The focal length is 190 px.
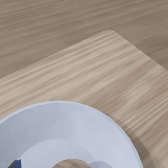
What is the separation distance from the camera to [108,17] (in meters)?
0.343

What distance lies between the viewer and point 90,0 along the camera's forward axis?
38.0 cm

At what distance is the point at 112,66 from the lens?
0.868 feet

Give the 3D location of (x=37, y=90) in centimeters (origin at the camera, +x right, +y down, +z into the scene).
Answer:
(-5.8, 0.8, 23.9)

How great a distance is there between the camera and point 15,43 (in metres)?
0.298

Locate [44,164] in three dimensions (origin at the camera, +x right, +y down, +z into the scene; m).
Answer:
(-0.037, 0.076, 0.179)

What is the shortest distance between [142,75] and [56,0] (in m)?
0.237

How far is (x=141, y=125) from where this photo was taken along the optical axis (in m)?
0.208

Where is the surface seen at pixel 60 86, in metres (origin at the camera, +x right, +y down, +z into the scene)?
(-0.029, 0.003, 0.243)

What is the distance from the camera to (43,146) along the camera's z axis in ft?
0.624

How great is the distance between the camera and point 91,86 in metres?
0.242

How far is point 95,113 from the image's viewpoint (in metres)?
0.192

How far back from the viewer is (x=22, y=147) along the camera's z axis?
187 mm
